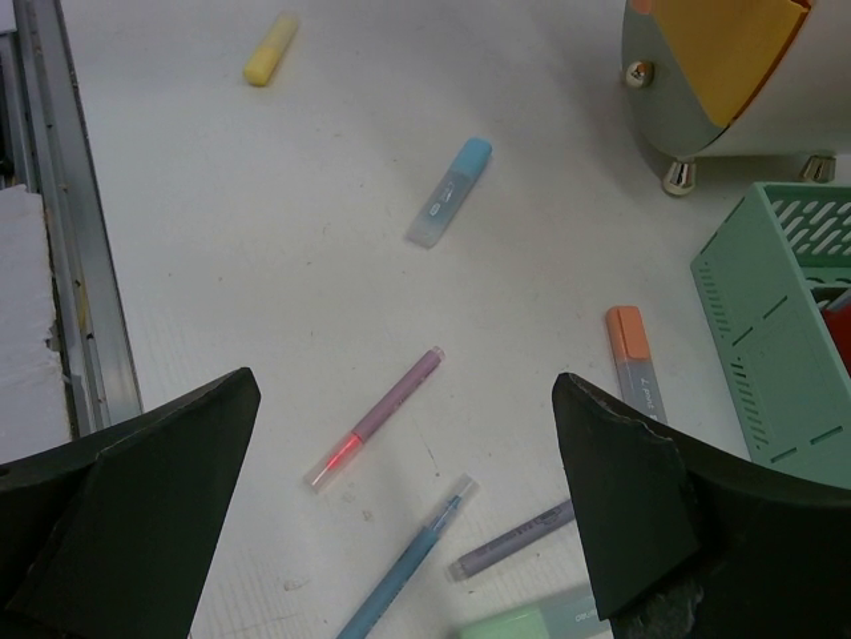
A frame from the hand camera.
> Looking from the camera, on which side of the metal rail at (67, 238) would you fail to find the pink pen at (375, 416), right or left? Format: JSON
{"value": "left"}
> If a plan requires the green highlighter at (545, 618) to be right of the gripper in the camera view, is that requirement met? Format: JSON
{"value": "yes"}
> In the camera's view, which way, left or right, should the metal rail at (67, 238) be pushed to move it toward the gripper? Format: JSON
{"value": "right"}
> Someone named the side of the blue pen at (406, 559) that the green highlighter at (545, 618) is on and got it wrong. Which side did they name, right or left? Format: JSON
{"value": "left"}
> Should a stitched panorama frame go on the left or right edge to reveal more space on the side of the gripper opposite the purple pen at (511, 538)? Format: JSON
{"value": "left"}
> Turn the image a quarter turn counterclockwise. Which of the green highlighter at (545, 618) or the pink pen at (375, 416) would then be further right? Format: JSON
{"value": "the green highlighter"}
